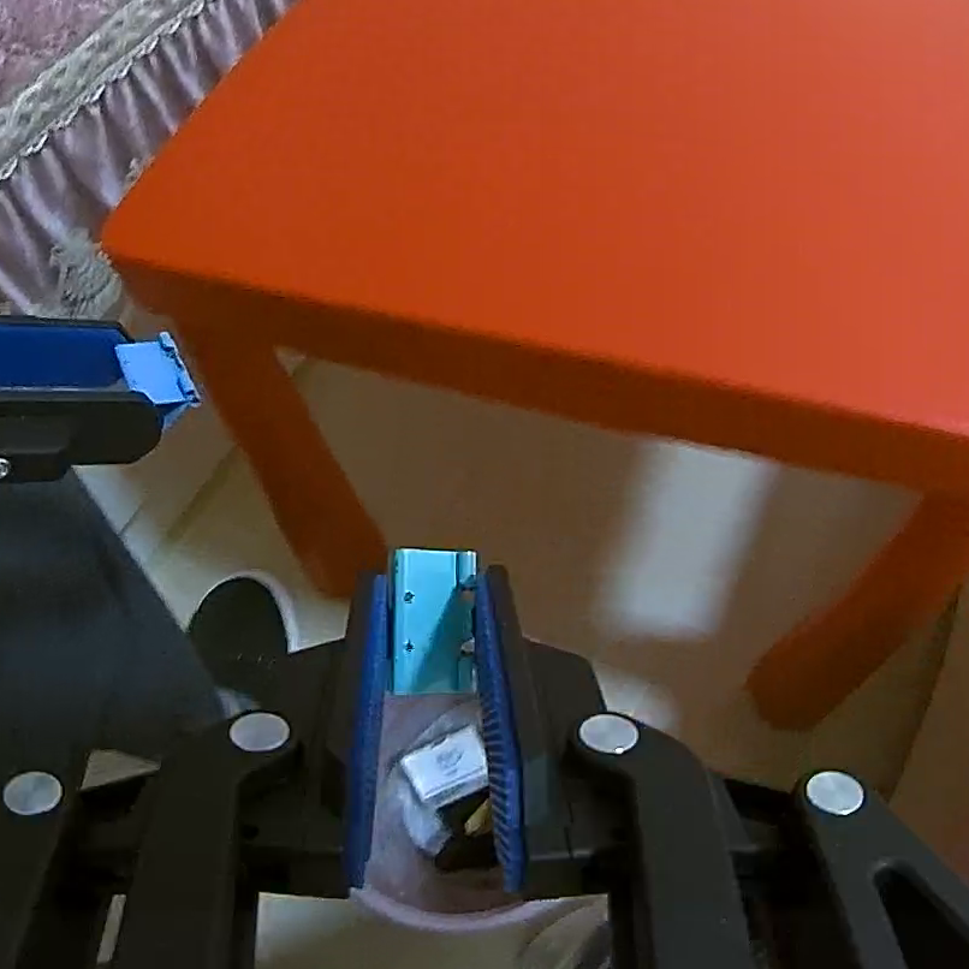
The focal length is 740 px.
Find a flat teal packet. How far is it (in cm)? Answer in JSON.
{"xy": [432, 619], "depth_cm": 12.1}
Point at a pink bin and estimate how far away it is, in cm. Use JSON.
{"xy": [438, 914], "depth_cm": 38.8}
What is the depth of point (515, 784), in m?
0.076
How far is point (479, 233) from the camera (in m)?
0.320
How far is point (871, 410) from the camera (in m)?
0.241
